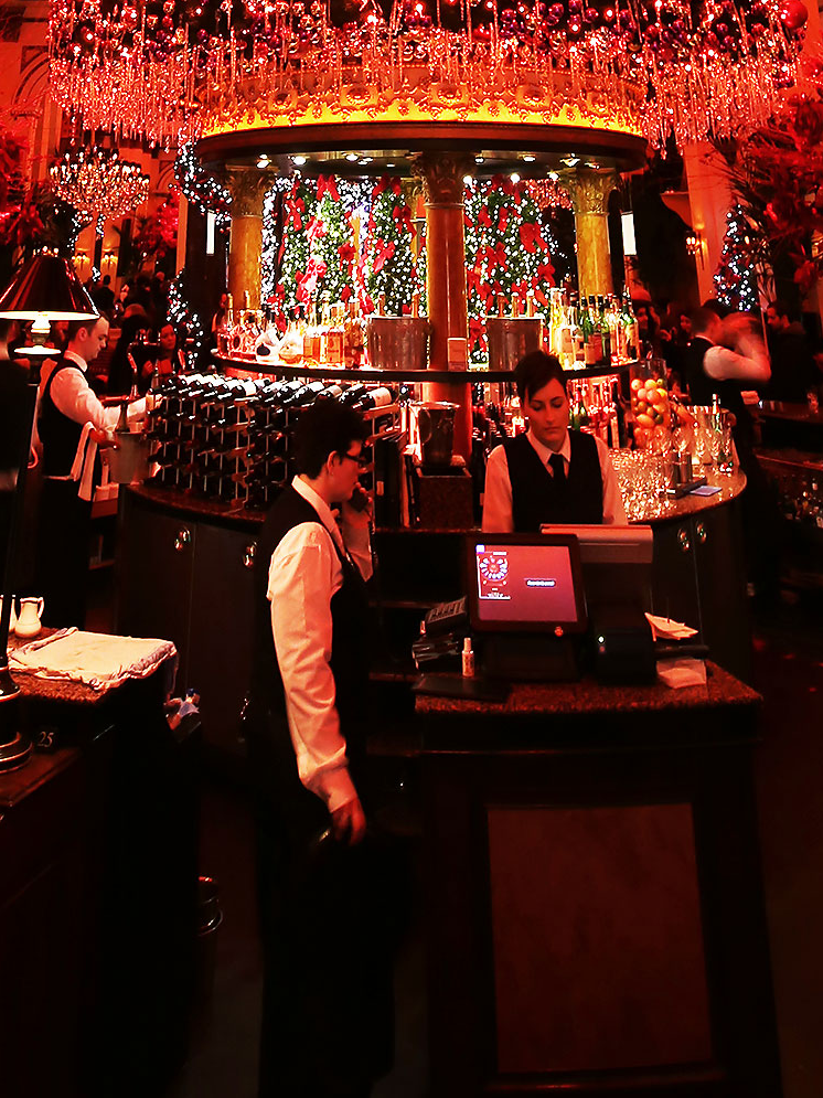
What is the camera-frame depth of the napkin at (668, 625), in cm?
209.8
